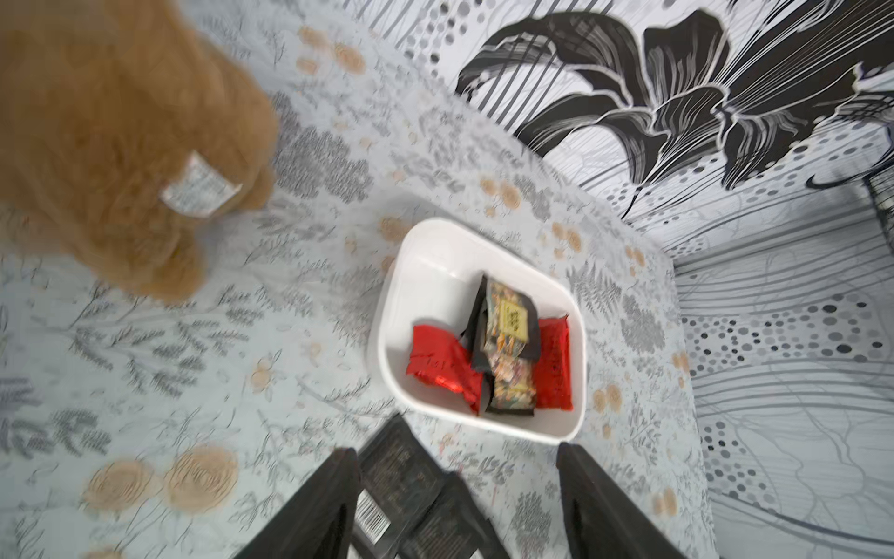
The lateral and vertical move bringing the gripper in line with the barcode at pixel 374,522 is 6.3 centimeters left and 19.0 centimeters down.
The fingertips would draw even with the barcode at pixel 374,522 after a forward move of 8.2 centimeters.
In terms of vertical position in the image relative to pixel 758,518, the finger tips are further up.
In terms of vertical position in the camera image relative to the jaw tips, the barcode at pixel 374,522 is further down.
